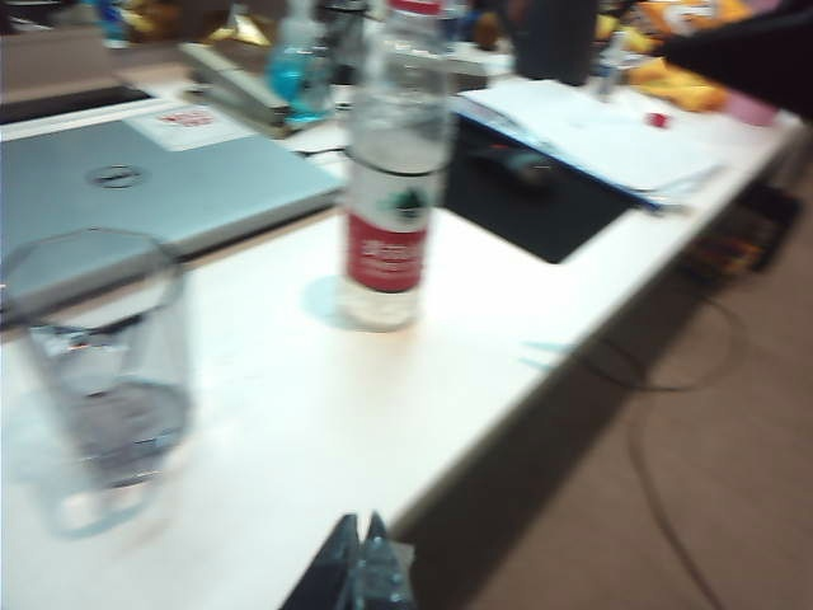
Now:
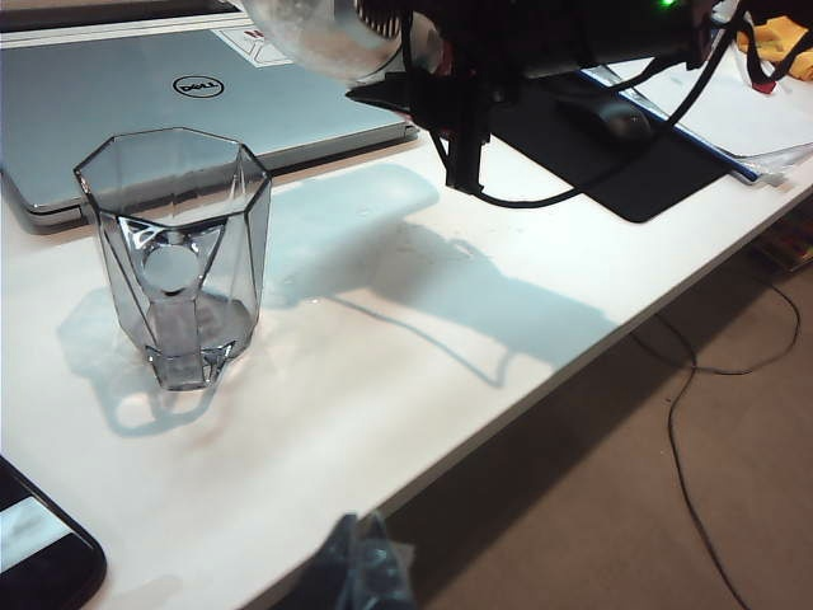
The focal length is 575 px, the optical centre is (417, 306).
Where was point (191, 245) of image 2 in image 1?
[110, 345]
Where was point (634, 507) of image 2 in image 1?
[611, 535]
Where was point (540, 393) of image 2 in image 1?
[481, 436]
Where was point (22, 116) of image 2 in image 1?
out of view
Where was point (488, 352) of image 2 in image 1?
[427, 404]
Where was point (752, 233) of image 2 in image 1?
[662, 258]
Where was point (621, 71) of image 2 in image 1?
[525, 124]
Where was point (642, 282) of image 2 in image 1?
[565, 317]
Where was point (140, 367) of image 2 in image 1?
[78, 467]
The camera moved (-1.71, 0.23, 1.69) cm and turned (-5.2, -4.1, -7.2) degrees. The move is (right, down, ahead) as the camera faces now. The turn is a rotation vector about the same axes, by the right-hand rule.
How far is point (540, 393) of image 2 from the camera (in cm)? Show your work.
Match in image 1: (481, 436)
Lens distortion: small
With the camera's turn undone = (481, 436) rotated by (5.2, 4.1, 7.2) degrees = (508, 393)
Parallax in x = 508 - 540 = -32 px
Pixels from centre = 508 - 417 = 91 px
Depth = (focal length * move right - pixels from centre * move ahead) / parallax = (575 * (-1.71) - 91 * 1.69) / (-32) = (-983.25 - 153.79) / (-32) = -1137.04 / (-32) = 35.5 cm
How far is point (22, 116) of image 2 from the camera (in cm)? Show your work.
Match in image 1: out of view, so can't triangulate
Depth by eye ~ 40.7 cm
